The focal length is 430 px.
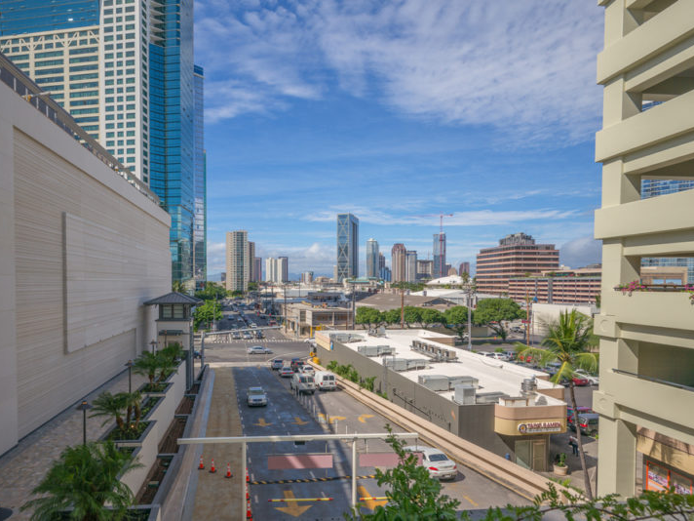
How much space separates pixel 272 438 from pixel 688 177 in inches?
691

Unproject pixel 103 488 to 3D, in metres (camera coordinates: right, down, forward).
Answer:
(-6.01, 5.62, 10.38)

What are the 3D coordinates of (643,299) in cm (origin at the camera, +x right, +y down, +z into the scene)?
(865, 113, 1261)

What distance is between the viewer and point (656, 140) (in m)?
12.2

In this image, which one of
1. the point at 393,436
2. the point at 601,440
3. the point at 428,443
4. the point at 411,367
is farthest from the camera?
the point at 411,367

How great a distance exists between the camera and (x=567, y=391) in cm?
4219

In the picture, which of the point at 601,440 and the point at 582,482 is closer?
the point at 601,440

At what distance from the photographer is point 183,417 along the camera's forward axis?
102ft

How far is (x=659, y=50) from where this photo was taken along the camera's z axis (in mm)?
12241

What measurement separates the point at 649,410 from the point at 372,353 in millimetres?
32077

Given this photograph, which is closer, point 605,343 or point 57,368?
point 605,343

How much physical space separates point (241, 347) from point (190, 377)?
36.7m

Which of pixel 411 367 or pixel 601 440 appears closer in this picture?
pixel 601 440

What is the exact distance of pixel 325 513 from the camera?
17.6 m

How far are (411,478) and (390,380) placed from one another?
100.0ft

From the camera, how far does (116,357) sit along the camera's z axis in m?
33.5

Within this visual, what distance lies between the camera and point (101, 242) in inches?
1158

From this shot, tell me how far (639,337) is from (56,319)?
25.6 metres

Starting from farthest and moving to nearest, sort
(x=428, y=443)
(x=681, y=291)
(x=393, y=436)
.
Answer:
(x=428, y=443)
(x=681, y=291)
(x=393, y=436)

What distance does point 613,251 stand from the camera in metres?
13.8

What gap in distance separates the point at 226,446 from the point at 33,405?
10.3 metres

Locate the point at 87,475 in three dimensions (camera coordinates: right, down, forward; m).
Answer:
(-6.37, 5.27, 10.29)

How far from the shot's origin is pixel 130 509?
39.1 feet
